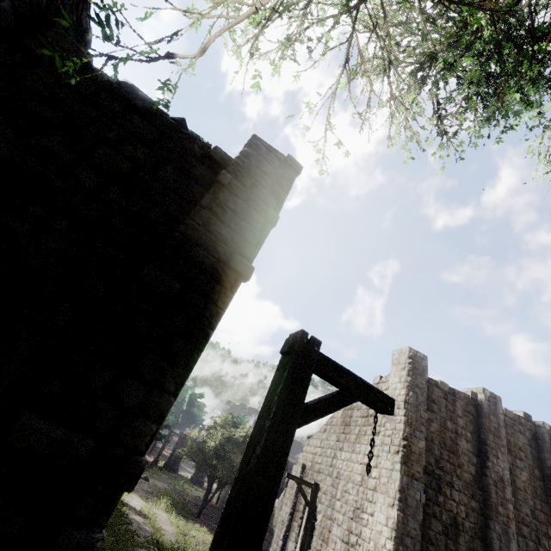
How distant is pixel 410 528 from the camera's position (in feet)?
36.3

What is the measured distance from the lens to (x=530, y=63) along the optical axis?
166cm

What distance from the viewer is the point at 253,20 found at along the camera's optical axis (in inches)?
82.1

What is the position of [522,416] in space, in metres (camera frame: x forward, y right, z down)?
(16.12, 14.44, 8.24)

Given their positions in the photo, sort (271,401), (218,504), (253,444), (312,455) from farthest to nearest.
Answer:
(218,504)
(312,455)
(271,401)
(253,444)

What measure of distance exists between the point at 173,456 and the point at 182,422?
73.2ft

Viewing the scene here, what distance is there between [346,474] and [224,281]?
1625 cm

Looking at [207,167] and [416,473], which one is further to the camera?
[416,473]

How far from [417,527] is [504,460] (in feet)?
21.2

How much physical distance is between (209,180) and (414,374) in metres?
14.4

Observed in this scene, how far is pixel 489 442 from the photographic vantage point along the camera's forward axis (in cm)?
1407

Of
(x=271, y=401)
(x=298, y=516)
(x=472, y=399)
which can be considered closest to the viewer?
(x=271, y=401)

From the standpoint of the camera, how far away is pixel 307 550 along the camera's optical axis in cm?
1531

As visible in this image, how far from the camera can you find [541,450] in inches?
604

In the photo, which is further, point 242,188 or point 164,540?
point 164,540

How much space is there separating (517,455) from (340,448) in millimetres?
9297

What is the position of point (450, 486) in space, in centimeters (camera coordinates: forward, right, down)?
(1280, 814, 982)

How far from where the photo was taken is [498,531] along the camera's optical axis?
12180 millimetres

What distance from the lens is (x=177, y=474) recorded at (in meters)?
40.7

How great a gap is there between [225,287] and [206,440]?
25.9 metres

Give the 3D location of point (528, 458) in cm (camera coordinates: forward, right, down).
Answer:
(1490, 1366, 989)

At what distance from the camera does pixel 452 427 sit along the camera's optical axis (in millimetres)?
14219
